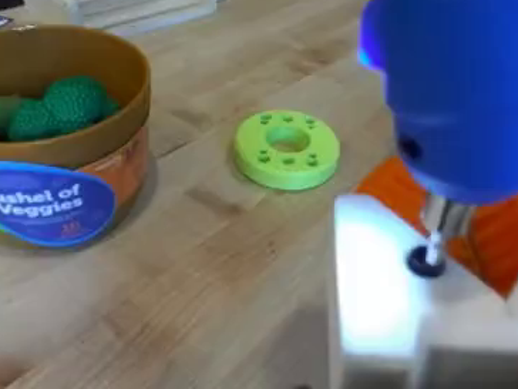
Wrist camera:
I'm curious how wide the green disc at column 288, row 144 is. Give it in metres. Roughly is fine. roughly 0.09 metres
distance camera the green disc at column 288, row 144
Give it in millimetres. It's 448 millimetres away.
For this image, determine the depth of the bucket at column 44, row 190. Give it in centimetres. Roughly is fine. That's 30 centimetres.
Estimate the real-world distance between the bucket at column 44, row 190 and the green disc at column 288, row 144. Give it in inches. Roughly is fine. I'd say 8 inches.
